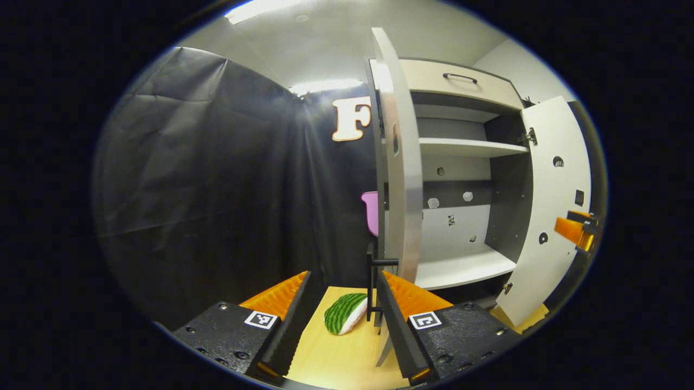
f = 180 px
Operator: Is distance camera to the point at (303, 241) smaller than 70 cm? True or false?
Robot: False.
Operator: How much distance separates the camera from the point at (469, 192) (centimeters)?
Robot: Close to 56.6 cm.
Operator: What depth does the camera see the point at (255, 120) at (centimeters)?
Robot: 51.3 cm or so.
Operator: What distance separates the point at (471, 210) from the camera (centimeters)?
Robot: I'd estimate 57.4 cm.
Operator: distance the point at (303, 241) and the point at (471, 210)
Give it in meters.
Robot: 0.798 m
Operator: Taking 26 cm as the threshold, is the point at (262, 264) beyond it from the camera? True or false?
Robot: True.
